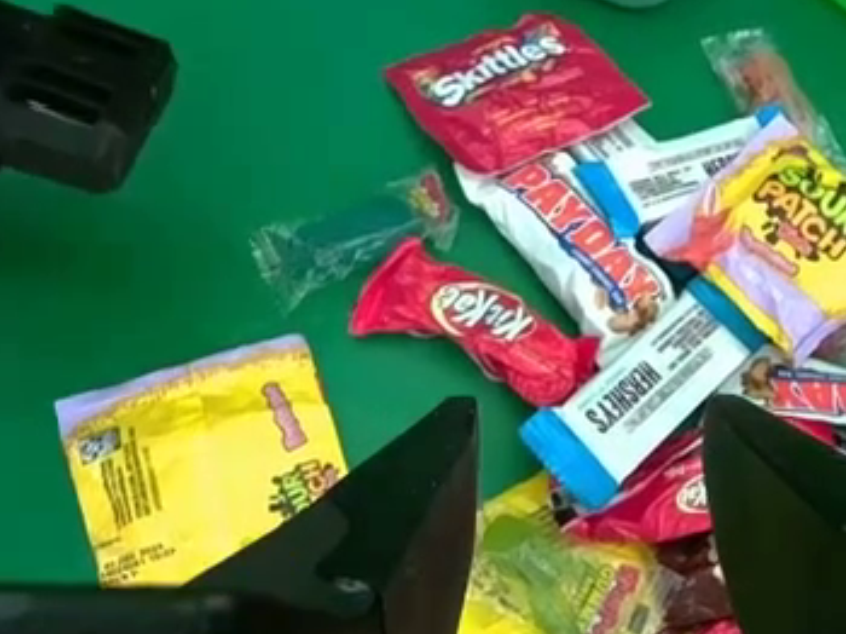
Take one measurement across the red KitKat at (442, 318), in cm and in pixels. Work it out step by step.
Actual size ≈ 7.9 cm
Edges: (370, 277), (574, 393)
Size in pixels = sqrt((574 - 370)^2 + (393 - 277)^2) = 235 px
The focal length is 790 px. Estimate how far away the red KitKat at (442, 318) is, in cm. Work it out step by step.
Depth = focal length * actual size / size in pixels = 790 * 7.9 / 235 = 26.6 cm
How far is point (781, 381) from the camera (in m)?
0.258
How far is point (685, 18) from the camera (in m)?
0.344
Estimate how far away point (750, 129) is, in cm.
30.7
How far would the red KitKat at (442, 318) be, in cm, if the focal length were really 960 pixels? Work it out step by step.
Depth = focal length * actual size / size in pixels = 960 * 7.9 / 235 = 32.3 cm
